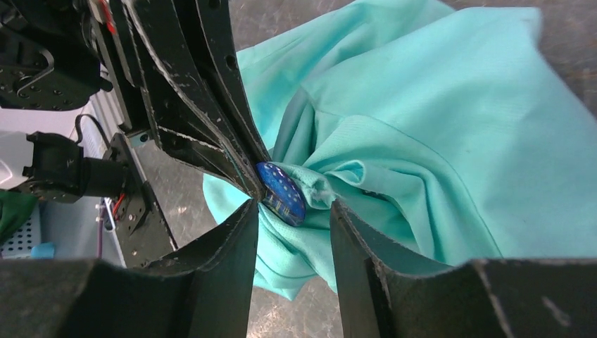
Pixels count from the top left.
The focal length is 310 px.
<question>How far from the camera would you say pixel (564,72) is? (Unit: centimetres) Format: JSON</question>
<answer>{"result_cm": 19.2}</answer>
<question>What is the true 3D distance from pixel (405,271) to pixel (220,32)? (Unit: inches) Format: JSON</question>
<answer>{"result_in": 6.3}</answer>
